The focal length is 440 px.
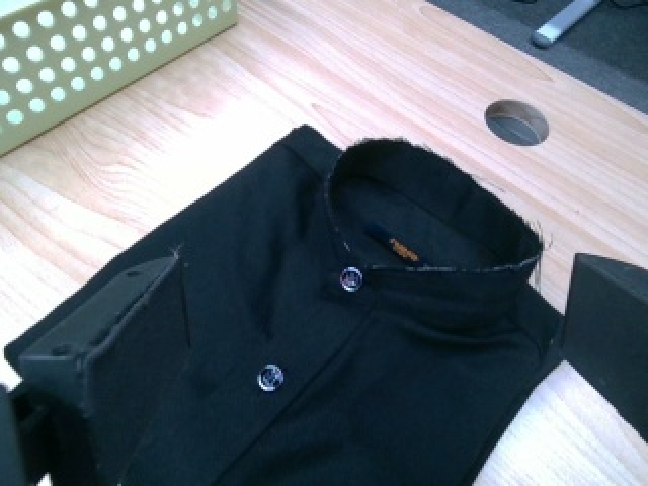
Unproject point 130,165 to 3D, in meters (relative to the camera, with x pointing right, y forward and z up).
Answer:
(-0.129, 0.296, 0.052)

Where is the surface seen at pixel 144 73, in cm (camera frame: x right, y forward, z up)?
(-13.7, 33.7, 12.9)

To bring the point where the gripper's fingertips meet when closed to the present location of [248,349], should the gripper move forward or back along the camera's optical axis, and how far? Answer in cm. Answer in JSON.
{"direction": "forward", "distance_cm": 9.6}

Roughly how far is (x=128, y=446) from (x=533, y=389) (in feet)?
0.66

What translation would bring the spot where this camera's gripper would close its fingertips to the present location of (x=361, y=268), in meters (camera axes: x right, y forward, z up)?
(0.007, 0.097, -0.005)

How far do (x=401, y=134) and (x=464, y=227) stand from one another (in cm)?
10.2

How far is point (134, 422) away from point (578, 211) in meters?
0.31

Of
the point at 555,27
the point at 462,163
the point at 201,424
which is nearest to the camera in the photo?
the point at 201,424

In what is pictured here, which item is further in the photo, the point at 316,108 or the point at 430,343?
the point at 316,108

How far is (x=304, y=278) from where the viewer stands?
230 mm

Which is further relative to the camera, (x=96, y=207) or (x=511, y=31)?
(x=511, y=31)

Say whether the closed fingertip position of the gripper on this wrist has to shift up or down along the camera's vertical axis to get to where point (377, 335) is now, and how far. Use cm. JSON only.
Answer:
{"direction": "down", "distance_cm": 3.8}

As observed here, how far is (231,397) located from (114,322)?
142 mm

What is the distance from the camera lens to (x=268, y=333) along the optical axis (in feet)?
0.70

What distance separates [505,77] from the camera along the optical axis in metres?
0.36

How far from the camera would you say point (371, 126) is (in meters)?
0.33

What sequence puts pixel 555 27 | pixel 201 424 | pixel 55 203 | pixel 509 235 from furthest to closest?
1. pixel 555 27
2. pixel 55 203
3. pixel 509 235
4. pixel 201 424

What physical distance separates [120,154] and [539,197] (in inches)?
11.35

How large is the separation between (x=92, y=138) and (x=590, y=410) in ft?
1.14

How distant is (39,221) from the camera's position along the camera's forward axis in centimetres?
26.9

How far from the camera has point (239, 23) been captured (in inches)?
15.04

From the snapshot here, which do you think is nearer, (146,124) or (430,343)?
(430,343)

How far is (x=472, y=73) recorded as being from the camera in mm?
365

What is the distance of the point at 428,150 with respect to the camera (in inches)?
10.11

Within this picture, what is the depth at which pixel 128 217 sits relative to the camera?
0.27 metres

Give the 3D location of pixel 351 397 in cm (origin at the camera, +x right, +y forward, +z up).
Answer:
(1.3, 20.1, -7.1)

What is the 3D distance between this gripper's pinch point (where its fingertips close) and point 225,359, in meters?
0.12
